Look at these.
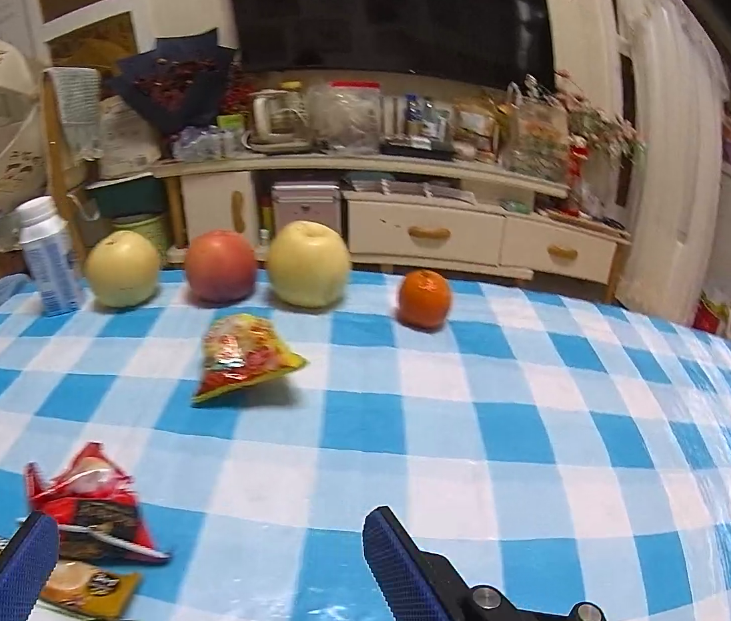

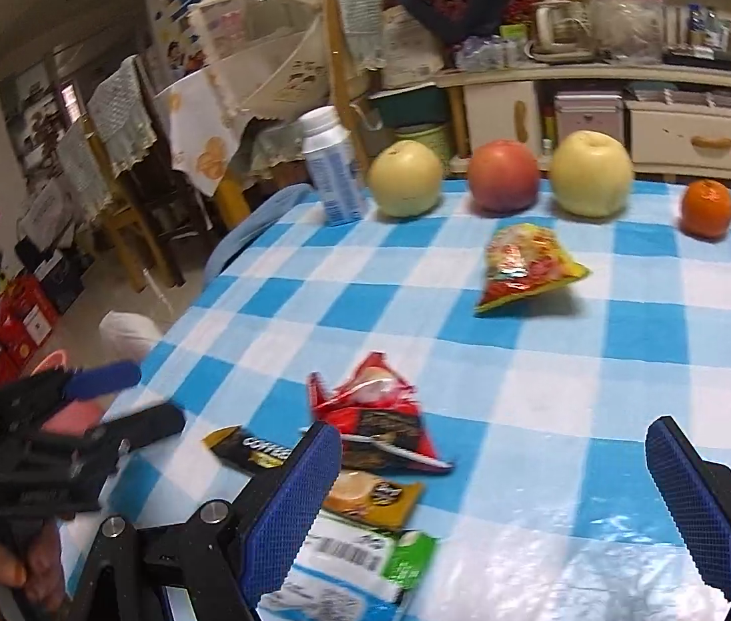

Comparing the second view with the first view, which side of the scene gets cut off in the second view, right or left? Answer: right
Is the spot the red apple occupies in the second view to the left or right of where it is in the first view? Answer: right
